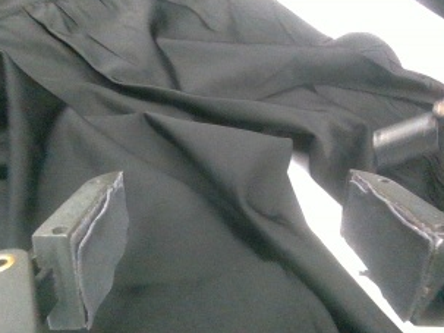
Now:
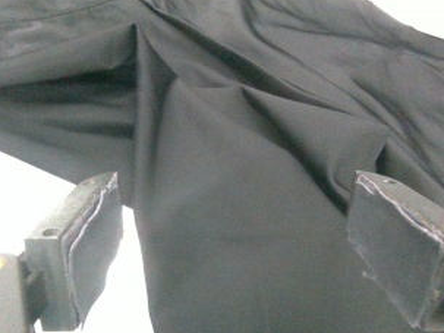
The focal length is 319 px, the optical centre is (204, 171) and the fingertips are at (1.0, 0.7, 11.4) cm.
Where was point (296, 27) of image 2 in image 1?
[210, 40]
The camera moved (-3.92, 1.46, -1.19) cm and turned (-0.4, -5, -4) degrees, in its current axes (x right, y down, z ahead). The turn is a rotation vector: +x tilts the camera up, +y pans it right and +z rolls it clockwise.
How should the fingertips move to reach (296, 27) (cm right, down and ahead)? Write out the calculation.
In image 1: (210, 40)
Lens distortion: small
With the camera's turn undone = (210, 40) rotated by (0.4, 5, 4) degrees = (247, 38)
Disparity in x = 247 - 296 = -49 px
Pixels from centre = 247 - 204 = 43 px
Depth = (focal length * move right - pixels from centre * move ahead) / disparity = (319 * (-3.92) - 43 * (-1.19)) / (-49) = (-1250.48 - (-51.17)) / (-49) = -1199.31 / (-49) = 24.5 cm
Right of the camera: about 7.2 cm
Down from the camera: about -11.2 cm
From the fingertips = (right, down, depth) - fingertips = (7.2, -11.2, 24.5) - (1.0, 0.7, 11.4) = (6.2, -11.9, 13.1) cm
Between the fingers? no
